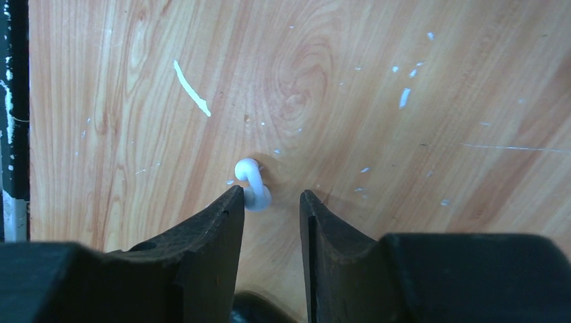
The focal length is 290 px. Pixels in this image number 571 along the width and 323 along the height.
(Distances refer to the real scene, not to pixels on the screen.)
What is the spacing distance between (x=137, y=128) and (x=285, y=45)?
10.2 centimetres

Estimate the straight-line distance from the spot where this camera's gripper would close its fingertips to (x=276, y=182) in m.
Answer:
0.011

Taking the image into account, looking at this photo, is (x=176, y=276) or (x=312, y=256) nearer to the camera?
(x=176, y=276)

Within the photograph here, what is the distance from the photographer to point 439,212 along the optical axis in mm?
140

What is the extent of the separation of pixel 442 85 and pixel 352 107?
3.8cm

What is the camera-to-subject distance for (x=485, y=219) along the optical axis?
0.135 meters

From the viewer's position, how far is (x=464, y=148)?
5.04 inches

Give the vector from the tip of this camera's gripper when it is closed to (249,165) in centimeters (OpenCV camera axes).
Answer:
(-1.2, -1.5, 0.5)

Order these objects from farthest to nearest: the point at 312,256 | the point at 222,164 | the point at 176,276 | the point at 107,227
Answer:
the point at 107,227
the point at 222,164
the point at 312,256
the point at 176,276

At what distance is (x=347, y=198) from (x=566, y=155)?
92 millimetres

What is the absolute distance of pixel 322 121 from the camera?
0.141m

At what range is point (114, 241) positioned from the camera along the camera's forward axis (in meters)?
0.207

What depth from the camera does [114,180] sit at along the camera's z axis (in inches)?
7.45

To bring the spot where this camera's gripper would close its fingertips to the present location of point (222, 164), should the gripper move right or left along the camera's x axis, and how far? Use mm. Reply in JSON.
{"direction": "left", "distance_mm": 28}

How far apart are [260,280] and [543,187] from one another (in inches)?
6.04

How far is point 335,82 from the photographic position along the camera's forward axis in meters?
0.134

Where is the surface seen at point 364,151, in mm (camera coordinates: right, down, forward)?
(40, -4, 140)

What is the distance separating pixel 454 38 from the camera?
117mm

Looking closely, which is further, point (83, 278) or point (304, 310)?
point (304, 310)

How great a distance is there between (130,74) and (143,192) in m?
0.073

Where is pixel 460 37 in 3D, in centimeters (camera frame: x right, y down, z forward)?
(7.2, -5.0, 11.6)

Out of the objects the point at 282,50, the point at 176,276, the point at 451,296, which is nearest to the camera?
the point at 451,296

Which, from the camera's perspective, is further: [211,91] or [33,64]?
[33,64]

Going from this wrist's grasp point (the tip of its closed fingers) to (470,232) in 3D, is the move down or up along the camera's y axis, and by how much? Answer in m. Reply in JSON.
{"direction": "down", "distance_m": 0.018}

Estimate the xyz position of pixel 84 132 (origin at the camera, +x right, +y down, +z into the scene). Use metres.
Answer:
(-0.127, -0.018, 0.183)

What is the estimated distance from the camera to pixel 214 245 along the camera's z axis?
0.301 ft
